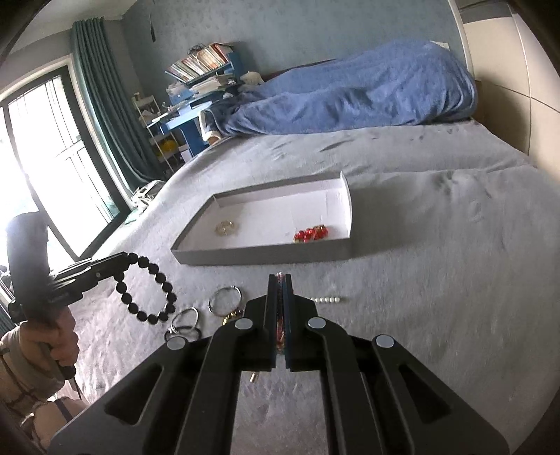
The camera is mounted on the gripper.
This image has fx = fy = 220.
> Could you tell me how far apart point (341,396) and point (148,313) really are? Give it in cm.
34.4
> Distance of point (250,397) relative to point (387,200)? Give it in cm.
34.9
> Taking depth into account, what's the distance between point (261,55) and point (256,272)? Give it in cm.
180.9
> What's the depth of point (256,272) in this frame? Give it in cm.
29.8
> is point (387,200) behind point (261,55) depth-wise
No.
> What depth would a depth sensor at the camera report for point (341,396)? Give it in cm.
4.3
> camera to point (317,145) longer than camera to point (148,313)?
Yes.
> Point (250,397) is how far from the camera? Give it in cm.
15.9
